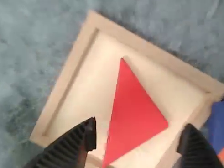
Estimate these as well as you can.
(1) Depth of the square light-wood tray seen at (66, 78) from the viewer?
Solution: approximately 18.2 centimeters
(2) what depth is pixel (76, 74) at
Solution: approximately 18.2 centimeters
(3) Give the depth of pixel (94, 76) relative to the camera.
Solution: approximately 18.1 centimeters
(4) how far away is pixel (178, 10) from the camera in this shot
Solution: approximately 16.9 centimeters
(5) Is the camera more than 10 centimeters away from pixel (2, 67)?
Solution: yes
